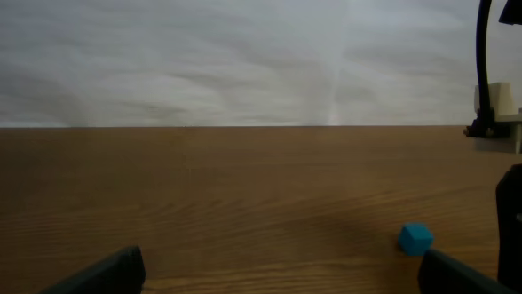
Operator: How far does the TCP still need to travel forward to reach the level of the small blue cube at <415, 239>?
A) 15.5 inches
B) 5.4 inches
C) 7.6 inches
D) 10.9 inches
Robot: C
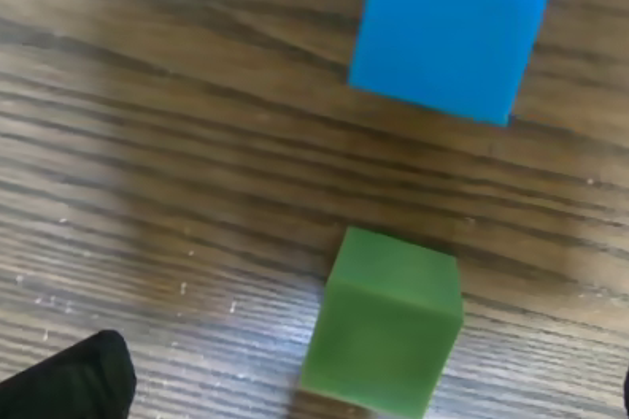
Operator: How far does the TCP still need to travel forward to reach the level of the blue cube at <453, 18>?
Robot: 0.3 inches
